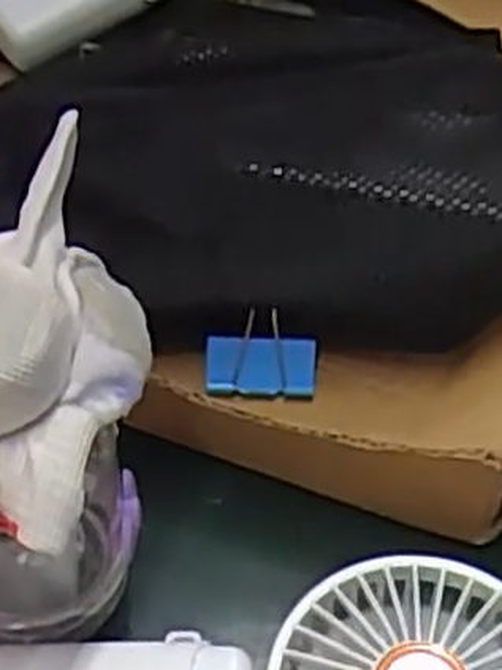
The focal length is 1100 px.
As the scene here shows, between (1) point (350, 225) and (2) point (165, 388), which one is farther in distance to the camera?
(1) point (350, 225)

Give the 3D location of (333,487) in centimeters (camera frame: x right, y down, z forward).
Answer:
(2.9, 5.4, 39.1)

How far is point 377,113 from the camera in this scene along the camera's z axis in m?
0.442

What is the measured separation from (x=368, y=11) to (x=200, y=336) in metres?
0.208

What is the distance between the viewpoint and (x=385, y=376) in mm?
426

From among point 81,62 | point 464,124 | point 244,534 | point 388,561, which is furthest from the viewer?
point 81,62

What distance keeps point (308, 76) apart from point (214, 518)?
6.75 inches

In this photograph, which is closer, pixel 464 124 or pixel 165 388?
pixel 165 388

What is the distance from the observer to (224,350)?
0.419 metres

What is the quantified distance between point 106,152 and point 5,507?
18.8 cm

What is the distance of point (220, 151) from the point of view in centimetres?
42.1

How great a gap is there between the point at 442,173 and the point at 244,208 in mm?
75

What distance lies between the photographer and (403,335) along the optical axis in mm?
417

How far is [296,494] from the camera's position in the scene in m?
0.403

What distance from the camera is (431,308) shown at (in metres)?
0.414

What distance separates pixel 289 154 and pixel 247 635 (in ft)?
0.601

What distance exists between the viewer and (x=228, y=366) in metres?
0.419

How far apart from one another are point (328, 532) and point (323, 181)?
0.430 ft

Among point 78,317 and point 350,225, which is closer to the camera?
point 78,317

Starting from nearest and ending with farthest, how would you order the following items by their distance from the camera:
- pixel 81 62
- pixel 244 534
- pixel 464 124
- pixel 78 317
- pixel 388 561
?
pixel 78 317 → pixel 388 561 → pixel 244 534 → pixel 464 124 → pixel 81 62

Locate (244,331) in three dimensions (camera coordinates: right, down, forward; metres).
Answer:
(-0.003, -0.001, 0.415)

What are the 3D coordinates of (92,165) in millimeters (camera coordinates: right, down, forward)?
(-60, -63, 418)

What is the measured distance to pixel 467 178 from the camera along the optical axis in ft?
1.387
